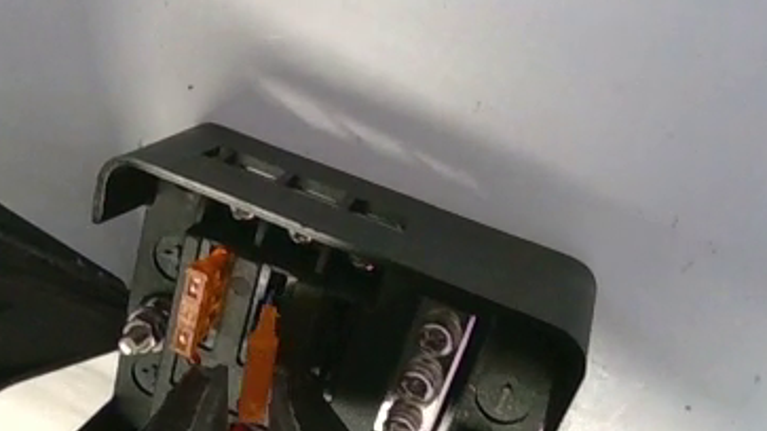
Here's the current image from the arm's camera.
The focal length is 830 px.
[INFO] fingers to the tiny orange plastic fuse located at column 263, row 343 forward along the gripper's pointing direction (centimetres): 0.6
